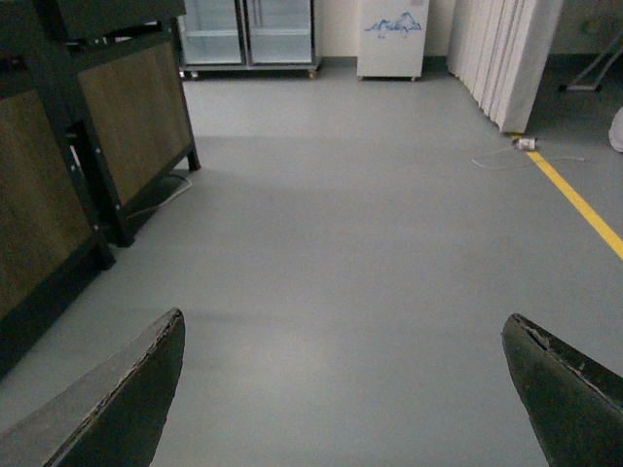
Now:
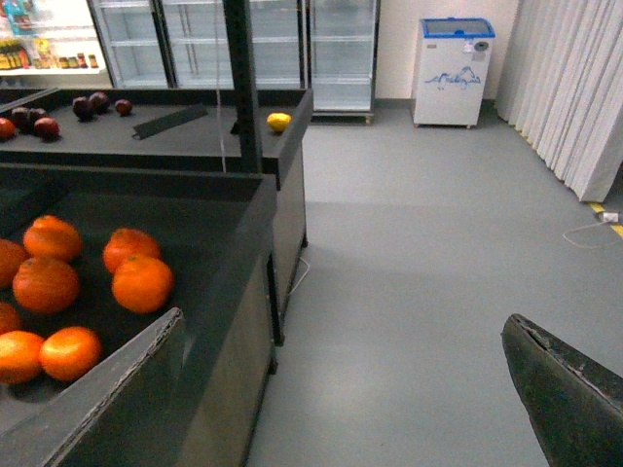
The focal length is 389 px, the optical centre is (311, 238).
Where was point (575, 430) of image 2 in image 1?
on the gripper
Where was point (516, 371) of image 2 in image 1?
on the gripper
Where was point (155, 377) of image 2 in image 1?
on the gripper
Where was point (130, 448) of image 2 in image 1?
on the gripper
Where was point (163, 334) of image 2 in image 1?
on the gripper
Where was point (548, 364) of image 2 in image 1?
on the gripper
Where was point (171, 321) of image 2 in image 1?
on the gripper
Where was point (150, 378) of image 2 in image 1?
on the gripper
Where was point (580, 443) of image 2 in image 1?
on the gripper
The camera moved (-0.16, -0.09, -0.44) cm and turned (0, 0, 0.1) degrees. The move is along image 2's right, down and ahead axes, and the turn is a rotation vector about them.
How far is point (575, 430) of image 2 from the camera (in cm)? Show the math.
In image 1: it moves with the camera, so can't triangulate
Depth ≈ 7.7 cm
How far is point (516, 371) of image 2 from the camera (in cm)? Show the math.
In image 1: it moves with the camera, so can't triangulate
Depth ≈ 9.4 cm
